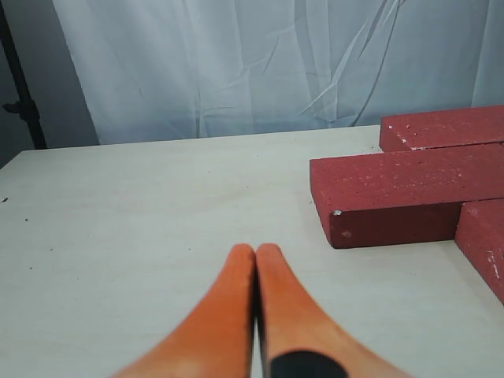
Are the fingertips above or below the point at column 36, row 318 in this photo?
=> Above.
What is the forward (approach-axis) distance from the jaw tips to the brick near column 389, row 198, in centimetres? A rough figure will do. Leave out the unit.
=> 27
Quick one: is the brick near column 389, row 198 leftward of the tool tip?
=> No.
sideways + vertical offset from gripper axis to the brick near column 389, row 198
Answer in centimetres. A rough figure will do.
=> 14 to the right; 10 down
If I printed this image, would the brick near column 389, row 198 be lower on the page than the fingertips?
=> No.
